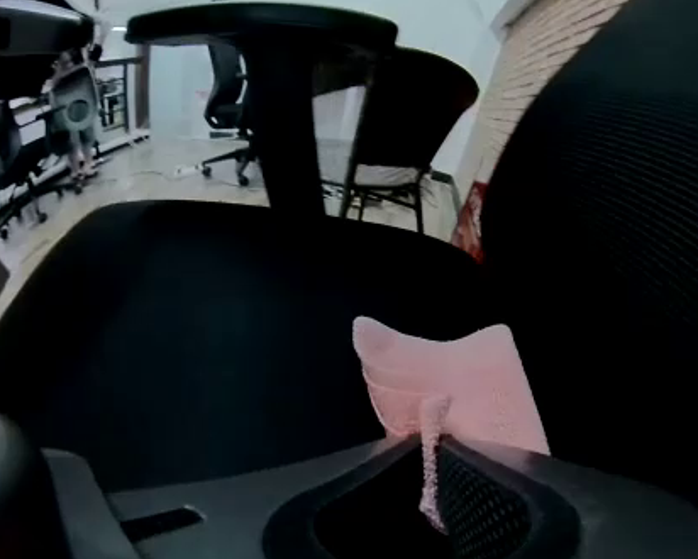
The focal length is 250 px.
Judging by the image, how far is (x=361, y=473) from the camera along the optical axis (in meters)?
0.072

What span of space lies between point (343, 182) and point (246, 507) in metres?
0.641

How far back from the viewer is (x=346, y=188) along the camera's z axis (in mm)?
620

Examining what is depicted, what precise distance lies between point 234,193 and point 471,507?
1690 mm

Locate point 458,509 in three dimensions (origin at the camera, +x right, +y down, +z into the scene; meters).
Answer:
(0.038, 0.095, 0.075)

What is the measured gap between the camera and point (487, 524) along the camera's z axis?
5.6 cm

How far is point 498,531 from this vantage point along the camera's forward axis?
0.050m

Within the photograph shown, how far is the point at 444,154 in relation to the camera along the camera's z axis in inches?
88.54

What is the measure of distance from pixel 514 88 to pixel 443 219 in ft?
2.828

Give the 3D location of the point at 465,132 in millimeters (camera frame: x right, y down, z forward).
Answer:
(963, -1370, 2026)

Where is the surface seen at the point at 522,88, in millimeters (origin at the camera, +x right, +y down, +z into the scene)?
(722, -929, 875)

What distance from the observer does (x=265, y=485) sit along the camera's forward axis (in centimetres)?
6.1

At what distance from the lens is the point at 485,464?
0.217 ft

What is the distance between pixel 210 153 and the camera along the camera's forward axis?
2.241 meters

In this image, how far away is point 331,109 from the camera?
0.504 m
